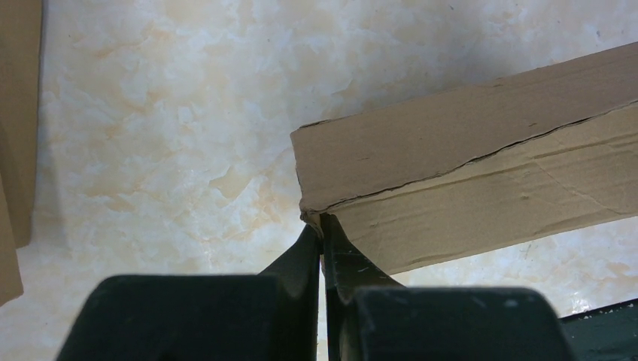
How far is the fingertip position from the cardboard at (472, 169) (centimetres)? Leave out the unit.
7.5
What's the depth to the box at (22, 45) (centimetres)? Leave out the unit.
27.9
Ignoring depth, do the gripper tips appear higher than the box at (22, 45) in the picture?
no
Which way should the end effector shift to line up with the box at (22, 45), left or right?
left
